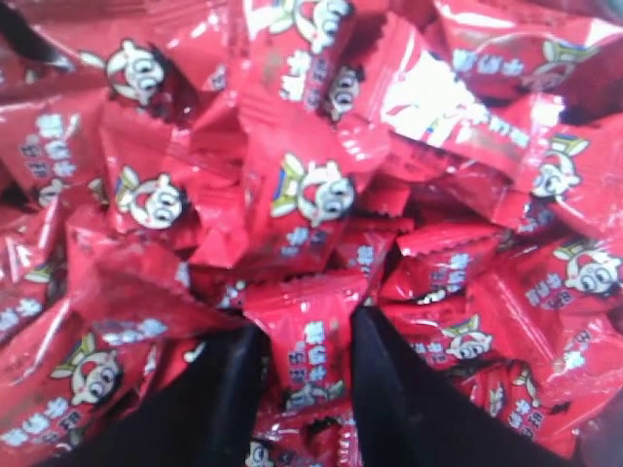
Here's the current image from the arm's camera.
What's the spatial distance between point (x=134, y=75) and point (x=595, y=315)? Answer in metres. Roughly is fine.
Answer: 0.12
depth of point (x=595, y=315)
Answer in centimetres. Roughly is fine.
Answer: 12
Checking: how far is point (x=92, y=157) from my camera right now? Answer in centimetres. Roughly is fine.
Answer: 10
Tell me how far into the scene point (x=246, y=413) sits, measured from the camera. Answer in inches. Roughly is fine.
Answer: 4
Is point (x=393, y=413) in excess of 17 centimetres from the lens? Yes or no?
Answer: no
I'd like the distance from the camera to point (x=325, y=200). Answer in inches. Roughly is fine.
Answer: 3
